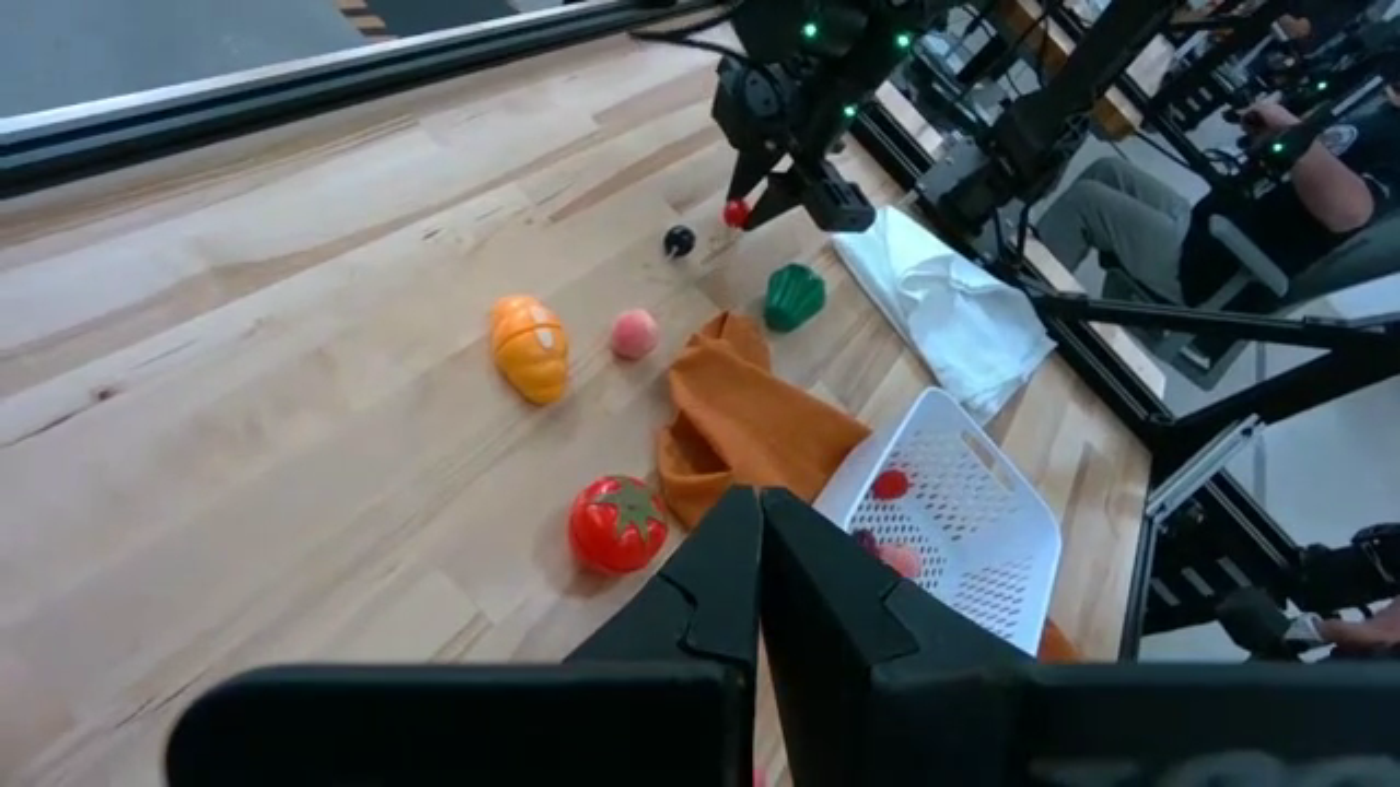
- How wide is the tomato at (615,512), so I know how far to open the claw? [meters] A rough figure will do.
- 0.05 meters.
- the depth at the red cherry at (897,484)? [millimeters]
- 539 millimeters.
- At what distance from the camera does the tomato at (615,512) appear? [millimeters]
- 378 millimeters.
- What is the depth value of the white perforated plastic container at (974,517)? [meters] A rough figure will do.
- 0.54 meters.
